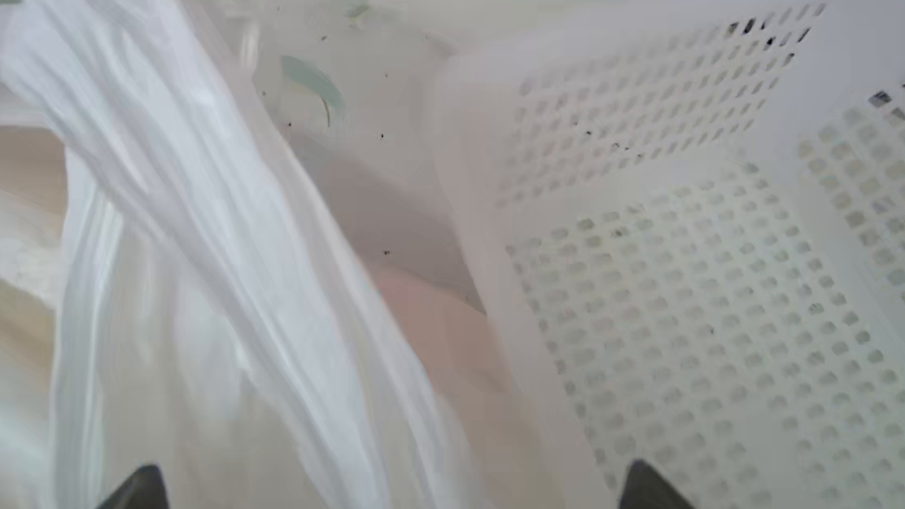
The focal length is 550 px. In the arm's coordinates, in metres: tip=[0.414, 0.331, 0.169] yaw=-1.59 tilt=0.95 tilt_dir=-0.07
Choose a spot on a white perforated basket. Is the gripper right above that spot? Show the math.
White perforated basket: at (811, 298)
Spot straight below the gripper: (360, 492)
Error right in the image ≈ 0.233 m
Error up in the image ≈ 0.081 m
Image right, in the arm's axes = (cos(yaw), sin(yaw)) = (cos(-1.59), sin(-1.59)) = (-0.019, -1.000)
Image up, in the arm's axes = (-sin(yaw), cos(yaw)) = (1.000, -0.019)
Move = error right × image right + error up × image up = 0.233 × (-0.019, -1.000) + 0.081 × (1.000, -0.019) = (0.077, -0.235) m
Goal = tip + move = (0.414, 0.331) + (0.077, -0.235) = (0.491, 0.096) m
Distance to move = √(0.077² + (-0.235)²) = 0.247 m
Lined up (within 0.02 m)? 0.247 ≥ 0.02, so no
